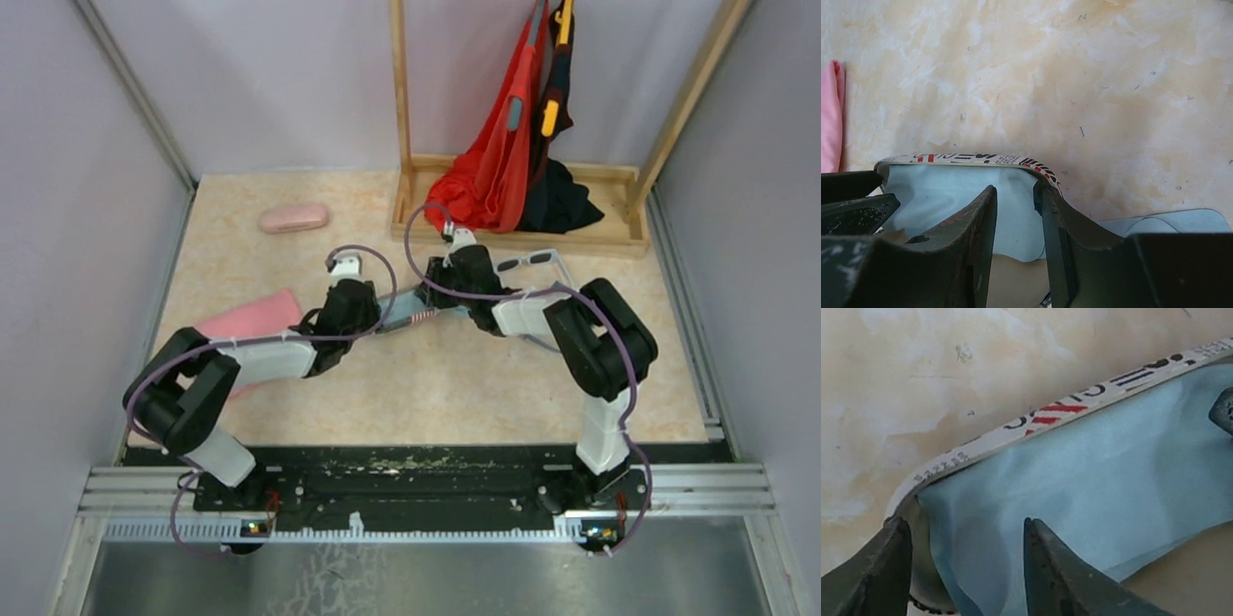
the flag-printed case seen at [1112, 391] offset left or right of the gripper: Right: 51 mm
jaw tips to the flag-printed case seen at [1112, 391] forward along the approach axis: 53 mm
